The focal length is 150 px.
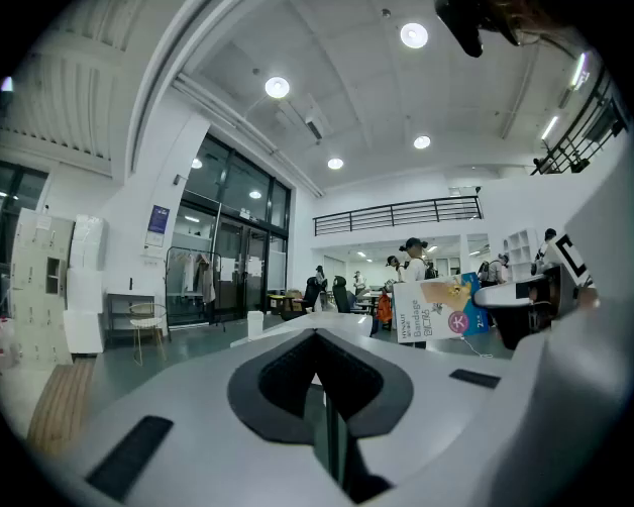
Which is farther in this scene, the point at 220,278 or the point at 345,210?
the point at 345,210

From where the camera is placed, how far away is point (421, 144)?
11.576ft

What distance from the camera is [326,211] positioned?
19.414 feet

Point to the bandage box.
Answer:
[431,312]

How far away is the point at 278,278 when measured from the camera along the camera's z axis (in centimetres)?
459.2

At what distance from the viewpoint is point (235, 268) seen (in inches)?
129.35

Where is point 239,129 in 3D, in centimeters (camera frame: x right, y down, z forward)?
(-184.6, -300.9, 284.9)

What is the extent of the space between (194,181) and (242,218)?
1.380 metres

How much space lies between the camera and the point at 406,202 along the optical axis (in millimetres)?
4530

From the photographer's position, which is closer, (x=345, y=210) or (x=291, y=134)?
(x=291, y=134)

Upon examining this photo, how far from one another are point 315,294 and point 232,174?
348.8 cm

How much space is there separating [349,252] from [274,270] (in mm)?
3158

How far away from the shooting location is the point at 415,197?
14.648 feet

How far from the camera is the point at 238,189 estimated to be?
3.472 metres

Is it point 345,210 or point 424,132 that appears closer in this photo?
point 424,132

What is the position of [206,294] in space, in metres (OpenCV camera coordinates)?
(-1.876, 0.693, 2.198)

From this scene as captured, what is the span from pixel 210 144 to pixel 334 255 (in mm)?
5685

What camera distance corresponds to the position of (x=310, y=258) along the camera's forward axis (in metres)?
5.707
